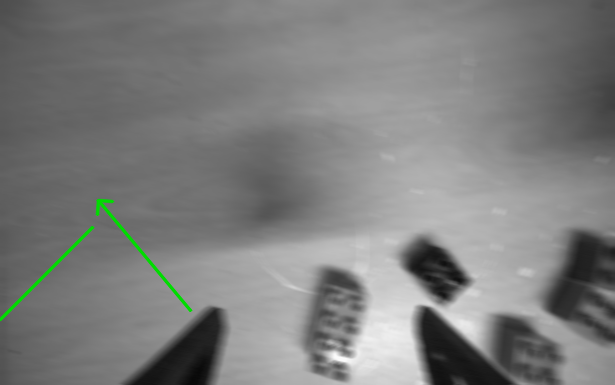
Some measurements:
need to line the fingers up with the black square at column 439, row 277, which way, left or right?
right
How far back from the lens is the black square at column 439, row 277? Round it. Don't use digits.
seven inches
